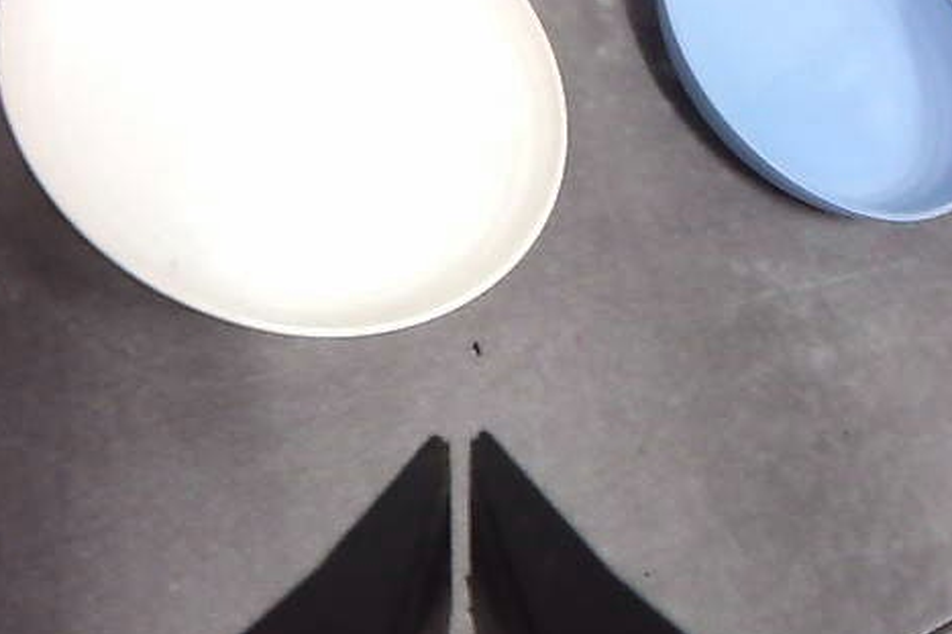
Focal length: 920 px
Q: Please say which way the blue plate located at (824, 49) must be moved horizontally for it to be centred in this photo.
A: left
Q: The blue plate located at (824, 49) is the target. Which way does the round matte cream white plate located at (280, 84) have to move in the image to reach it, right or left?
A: right
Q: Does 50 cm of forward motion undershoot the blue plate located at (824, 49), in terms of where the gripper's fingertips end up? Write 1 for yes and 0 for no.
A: 0
